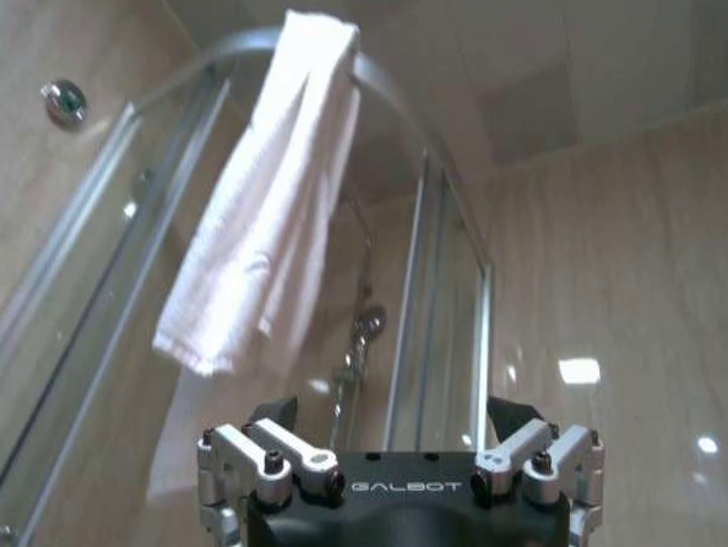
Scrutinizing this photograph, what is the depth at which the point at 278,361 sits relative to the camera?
58.6 cm

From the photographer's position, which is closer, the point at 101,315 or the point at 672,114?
the point at 101,315

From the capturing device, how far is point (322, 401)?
1417mm

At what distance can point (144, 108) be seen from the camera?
1193 mm

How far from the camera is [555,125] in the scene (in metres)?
1.318

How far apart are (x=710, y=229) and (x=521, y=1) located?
671 millimetres

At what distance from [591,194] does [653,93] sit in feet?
0.903

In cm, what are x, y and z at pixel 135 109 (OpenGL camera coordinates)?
(-68.4, 36.8, -120.0)

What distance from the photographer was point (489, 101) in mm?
1323

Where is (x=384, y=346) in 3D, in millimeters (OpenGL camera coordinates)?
(70, -188, -1379)

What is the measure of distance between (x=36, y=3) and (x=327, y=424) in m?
1.213

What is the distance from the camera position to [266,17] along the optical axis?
1310mm

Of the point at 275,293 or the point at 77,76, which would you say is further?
the point at 77,76

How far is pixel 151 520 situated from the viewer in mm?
1139

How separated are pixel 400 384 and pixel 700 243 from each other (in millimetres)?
844

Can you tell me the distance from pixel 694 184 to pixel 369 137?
102.1 centimetres

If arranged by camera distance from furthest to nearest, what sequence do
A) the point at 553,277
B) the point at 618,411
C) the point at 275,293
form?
1. the point at 553,277
2. the point at 618,411
3. the point at 275,293

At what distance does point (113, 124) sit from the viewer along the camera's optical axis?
46.53 inches

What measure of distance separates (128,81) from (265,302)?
103.3 cm

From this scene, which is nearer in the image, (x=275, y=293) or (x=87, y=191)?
(x=275, y=293)

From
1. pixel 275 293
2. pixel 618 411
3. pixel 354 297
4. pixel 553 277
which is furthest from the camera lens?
pixel 354 297

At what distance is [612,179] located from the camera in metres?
1.216

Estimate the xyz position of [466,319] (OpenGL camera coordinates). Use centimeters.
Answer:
(29.7, -9.9, -115.2)
